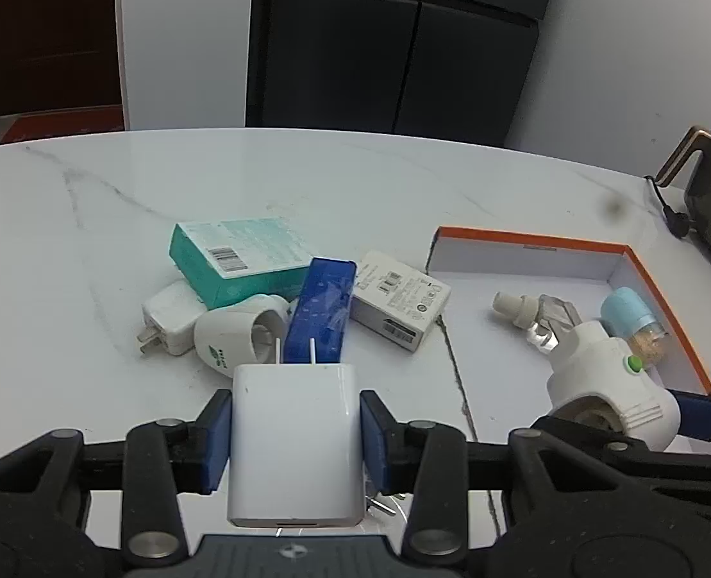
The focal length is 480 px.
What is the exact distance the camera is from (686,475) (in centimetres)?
10.1

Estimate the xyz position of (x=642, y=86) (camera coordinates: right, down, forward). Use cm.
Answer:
(72.8, -49.3, 95.9)

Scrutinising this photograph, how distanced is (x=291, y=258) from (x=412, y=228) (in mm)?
161

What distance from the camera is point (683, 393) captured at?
166 mm

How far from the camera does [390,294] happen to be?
0.360 meters

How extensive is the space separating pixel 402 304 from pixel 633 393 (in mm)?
217

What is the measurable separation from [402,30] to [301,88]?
332mm

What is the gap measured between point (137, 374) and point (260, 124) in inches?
46.25

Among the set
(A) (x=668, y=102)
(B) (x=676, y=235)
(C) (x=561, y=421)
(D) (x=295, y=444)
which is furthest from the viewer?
(A) (x=668, y=102)

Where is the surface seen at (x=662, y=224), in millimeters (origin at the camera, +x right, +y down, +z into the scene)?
(470, -97, 615)

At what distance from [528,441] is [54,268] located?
1.263 feet

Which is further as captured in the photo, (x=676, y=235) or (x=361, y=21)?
(x=361, y=21)

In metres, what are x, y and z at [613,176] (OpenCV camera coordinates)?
(0.426, -0.182, 0.688)

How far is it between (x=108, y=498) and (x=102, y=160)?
38.1 cm

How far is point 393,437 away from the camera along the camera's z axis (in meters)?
0.110

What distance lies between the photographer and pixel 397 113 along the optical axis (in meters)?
1.376

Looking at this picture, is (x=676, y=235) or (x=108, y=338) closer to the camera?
(x=108, y=338)

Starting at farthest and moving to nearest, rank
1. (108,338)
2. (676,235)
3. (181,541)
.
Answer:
(676,235)
(108,338)
(181,541)

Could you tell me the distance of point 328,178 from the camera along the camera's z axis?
0.508 metres

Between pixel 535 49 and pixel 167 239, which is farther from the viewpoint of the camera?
pixel 535 49

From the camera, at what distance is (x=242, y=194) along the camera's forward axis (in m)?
0.459

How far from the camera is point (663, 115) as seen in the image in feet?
2.994

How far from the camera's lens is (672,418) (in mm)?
149
